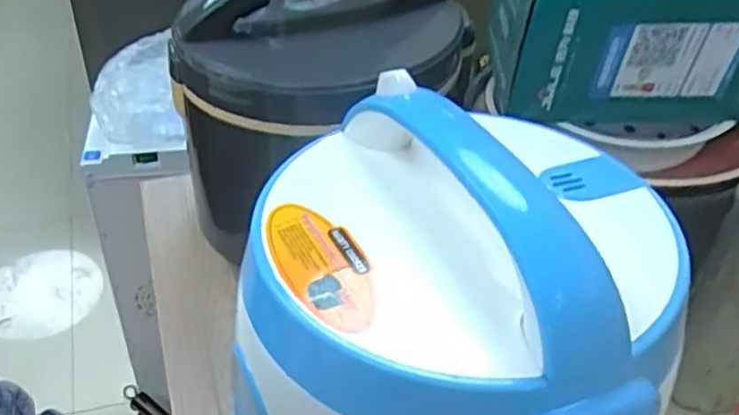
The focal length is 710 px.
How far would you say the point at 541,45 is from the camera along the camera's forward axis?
1.847 feet

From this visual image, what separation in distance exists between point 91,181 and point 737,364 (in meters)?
0.785

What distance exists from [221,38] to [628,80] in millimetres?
325

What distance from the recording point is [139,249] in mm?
1069

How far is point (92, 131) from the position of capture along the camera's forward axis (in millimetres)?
969

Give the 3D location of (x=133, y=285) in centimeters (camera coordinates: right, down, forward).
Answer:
(-39.6, 13.0, 113.2)

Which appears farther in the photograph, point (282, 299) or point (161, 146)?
point (161, 146)

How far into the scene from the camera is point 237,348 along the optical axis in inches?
18.01

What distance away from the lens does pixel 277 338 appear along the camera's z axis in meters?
0.401

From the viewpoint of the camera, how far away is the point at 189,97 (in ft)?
1.980

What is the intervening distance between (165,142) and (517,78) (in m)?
0.550

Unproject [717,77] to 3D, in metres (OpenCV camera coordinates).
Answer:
(0.251, -0.094, 0.585)

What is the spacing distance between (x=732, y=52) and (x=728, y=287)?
169 millimetres

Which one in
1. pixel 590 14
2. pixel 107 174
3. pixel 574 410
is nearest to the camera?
pixel 574 410

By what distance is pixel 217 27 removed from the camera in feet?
1.993

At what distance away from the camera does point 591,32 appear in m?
0.551

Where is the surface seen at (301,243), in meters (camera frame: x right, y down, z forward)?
(-0.041, 0.021, 0.412)

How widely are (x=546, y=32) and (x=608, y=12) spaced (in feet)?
0.135

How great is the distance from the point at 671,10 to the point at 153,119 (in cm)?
65.7

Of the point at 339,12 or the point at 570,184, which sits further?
the point at 339,12

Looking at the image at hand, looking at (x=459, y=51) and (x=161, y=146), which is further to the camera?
(x=161, y=146)

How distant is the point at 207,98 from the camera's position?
0.599 m

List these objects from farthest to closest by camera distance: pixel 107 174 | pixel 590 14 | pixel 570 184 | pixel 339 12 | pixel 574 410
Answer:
pixel 107 174 > pixel 339 12 > pixel 590 14 > pixel 570 184 > pixel 574 410
